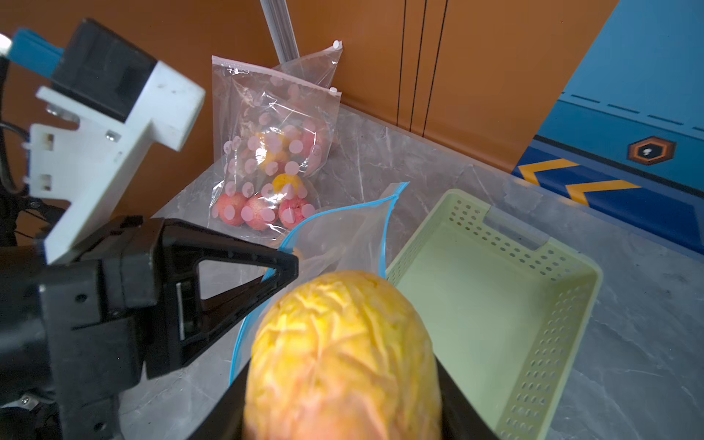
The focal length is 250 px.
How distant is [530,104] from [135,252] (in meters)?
0.535

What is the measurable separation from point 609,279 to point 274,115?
61.7cm

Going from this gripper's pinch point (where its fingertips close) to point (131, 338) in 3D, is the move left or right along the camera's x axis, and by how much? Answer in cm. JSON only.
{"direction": "left", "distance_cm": 7.9}

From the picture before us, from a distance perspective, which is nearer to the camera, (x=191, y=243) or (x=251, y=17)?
(x=191, y=243)

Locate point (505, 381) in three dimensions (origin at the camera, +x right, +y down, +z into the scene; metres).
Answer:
(0.216, 0.207, 0.329)

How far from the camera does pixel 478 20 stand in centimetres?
37.8

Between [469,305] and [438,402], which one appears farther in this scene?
[469,305]

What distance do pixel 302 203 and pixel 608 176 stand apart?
20.50 inches

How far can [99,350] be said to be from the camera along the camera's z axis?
8.5 cm

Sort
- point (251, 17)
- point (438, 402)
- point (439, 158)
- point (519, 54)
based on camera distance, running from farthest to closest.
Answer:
point (251, 17)
point (439, 158)
point (519, 54)
point (438, 402)

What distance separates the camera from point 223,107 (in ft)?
1.594

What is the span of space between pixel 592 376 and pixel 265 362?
459 millimetres

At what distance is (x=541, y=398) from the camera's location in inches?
10.56

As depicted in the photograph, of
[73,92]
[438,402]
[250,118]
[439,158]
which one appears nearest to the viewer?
[438,402]

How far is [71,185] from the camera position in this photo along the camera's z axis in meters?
0.105

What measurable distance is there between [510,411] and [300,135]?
49.4cm

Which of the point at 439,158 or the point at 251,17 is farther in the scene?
the point at 251,17

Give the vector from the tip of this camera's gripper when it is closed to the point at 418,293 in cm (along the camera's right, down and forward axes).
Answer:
(11.9, 6.7, 30.2)

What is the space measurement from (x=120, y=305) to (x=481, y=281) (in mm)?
435

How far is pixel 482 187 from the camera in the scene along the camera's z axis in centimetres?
48.6

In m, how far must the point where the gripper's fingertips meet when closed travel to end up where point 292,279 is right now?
0.080

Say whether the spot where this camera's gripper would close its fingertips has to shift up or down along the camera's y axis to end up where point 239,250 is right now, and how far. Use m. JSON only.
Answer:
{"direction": "up", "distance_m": 0.032}

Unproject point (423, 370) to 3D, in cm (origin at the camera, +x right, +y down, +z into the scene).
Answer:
(2.2, 3.9, 6.7)

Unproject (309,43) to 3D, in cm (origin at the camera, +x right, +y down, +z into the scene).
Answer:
(-8.9, -40.8, 63.2)

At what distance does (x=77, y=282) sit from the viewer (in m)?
0.078

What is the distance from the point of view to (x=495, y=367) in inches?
13.30

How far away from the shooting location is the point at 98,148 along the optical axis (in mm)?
106
